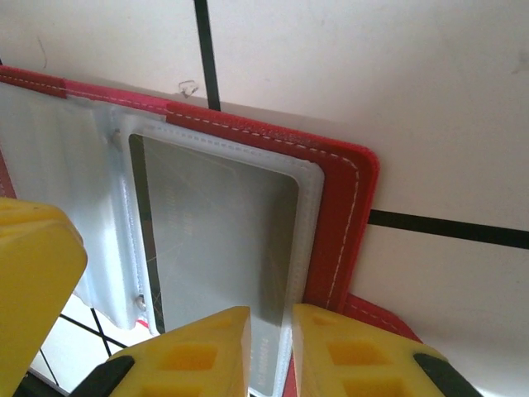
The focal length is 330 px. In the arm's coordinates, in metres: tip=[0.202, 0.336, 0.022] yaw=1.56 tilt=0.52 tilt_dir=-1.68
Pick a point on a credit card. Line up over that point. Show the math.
Credit card: pixel (219, 240)
Spot straight below the gripper: (275, 317)
Gap right in the picture ≈ -0.017 m
Gap up in the picture ≈ 0.022 m
Picture right, in the arm's axes = (cos(yaw), sin(yaw)) = (cos(1.56), sin(1.56)) = (0.011, 1.000)
Picture up, in the arm's axes = (-sin(yaw), cos(yaw)) = (-1.000, 0.011)
Move = gap right × picture right + gap up × picture up = -0.017 × (0.011, 1.000) + 0.022 × (-1.000, 0.011) = (-0.022, -0.017) m
Goal = tip + move = (0.202, 0.336) + (-0.022, -0.017) = (0.180, 0.319) m
Length of the move = √((-0.022)² + (-0.017)²) = 0.028 m
Lined up before moving (within 0.02 m)? 0.028 ≥ 0.02, so no
